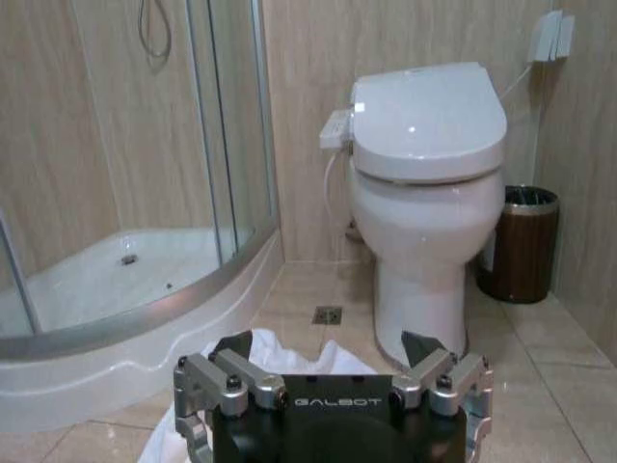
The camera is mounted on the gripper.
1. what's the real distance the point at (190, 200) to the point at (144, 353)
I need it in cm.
72.2 centimetres
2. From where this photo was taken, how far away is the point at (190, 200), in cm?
147.1 centimetres
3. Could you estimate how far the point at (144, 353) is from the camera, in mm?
861 millimetres
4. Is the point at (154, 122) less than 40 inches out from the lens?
nope
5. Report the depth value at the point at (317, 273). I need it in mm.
1371 millimetres
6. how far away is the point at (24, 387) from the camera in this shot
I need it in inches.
31.4 inches
